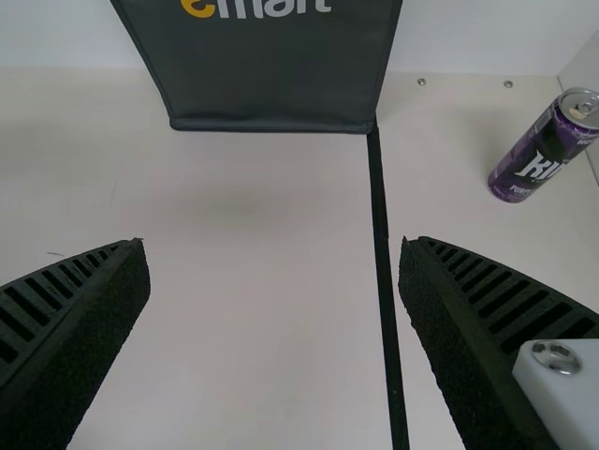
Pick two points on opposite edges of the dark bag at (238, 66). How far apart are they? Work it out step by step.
Actual span ≈ 28.8 cm
Endpoints: (147, 66), (386, 66)
Span in pixels = 386 - 147 = 239 px
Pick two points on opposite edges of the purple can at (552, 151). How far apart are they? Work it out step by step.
Actual span ≈ 5.6 cm
Endpoints: (531, 127), (564, 165)
Span in pixels = √((564 - 531)² + (165 - 127)²) = 50 px
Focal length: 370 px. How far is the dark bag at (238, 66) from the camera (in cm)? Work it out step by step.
Depth = focal length × actual span / span in pixels = 370 × 28.8 / 239 = 44.6 cm
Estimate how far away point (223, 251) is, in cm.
45.8
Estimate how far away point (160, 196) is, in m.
0.490
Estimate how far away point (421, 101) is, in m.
0.567
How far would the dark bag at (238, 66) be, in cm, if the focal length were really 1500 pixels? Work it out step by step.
Depth = focal length × actual span / span in pixels = 1500 × 28.8 / 239 = 180.8 cm
